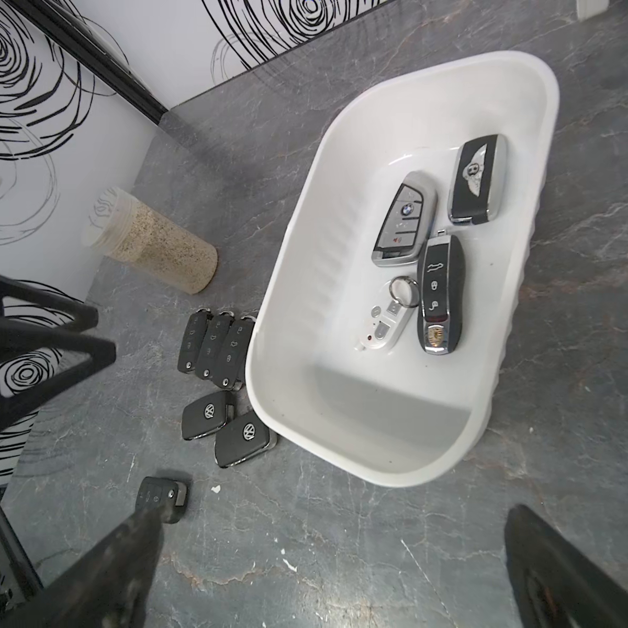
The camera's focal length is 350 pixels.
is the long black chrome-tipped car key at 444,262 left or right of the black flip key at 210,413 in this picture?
Right
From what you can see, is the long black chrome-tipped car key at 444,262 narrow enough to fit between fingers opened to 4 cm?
Yes
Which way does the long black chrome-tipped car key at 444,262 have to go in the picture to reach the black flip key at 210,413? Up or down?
Down
